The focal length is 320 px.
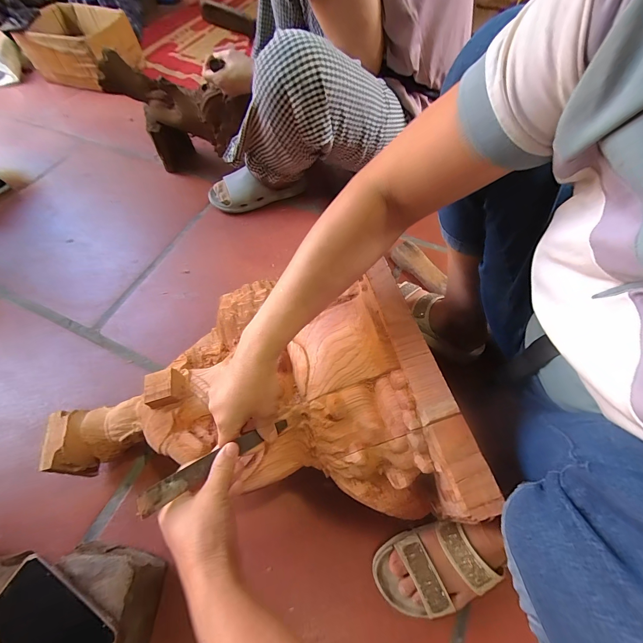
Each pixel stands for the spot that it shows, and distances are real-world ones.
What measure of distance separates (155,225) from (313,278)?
664mm

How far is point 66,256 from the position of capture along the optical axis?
73.7cm

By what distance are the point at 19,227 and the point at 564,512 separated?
1.116 metres

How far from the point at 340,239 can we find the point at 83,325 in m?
0.616

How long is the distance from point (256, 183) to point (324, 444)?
2.146 feet

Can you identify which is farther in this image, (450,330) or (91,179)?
(91,179)

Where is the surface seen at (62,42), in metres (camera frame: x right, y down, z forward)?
(-0.791, -0.852, 0.970)

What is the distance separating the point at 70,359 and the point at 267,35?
0.858m

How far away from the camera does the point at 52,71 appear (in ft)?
3.418

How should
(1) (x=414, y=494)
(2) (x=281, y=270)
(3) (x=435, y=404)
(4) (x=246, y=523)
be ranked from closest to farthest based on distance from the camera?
(3) (x=435, y=404)
(1) (x=414, y=494)
(4) (x=246, y=523)
(2) (x=281, y=270)

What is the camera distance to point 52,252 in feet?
2.445

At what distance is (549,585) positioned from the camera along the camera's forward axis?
0.521ft

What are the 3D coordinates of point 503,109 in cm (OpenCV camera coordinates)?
(11.7, -13.6, 20.4)

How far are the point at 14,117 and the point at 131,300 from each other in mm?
892

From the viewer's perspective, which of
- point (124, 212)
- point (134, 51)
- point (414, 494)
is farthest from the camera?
point (134, 51)

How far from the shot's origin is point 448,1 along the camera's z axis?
50.3cm

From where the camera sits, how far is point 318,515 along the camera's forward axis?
499mm

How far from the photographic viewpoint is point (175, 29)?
4.299ft

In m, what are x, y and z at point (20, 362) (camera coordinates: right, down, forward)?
(-0.570, 0.078, 0.602)

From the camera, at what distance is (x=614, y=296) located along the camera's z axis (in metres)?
0.201

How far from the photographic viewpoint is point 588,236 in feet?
0.685

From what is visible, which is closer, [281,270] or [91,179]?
[281,270]

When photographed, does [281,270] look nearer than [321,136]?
No
